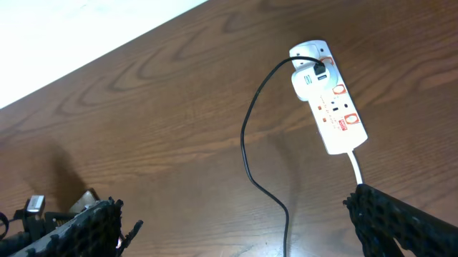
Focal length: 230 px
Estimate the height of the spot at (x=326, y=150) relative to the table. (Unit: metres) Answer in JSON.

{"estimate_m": 0.000}

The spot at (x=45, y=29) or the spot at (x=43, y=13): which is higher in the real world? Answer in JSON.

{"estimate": "spot at (x=43, y=13)"}

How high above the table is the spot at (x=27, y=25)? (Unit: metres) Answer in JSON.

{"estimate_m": 0.169}

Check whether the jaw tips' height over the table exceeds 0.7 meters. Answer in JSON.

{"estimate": false}

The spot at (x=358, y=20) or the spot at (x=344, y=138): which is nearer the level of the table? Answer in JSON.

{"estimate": "spot at (x=358, y=20)"}

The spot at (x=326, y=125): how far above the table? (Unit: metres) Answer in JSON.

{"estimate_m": 0.024}

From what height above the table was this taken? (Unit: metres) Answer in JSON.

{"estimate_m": 0.443}

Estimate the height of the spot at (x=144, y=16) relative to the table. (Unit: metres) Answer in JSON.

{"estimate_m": 0.043}

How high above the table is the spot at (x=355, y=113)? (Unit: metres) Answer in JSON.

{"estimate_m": 0.020}

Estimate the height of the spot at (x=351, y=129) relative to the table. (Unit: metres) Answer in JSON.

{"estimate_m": 0.025}

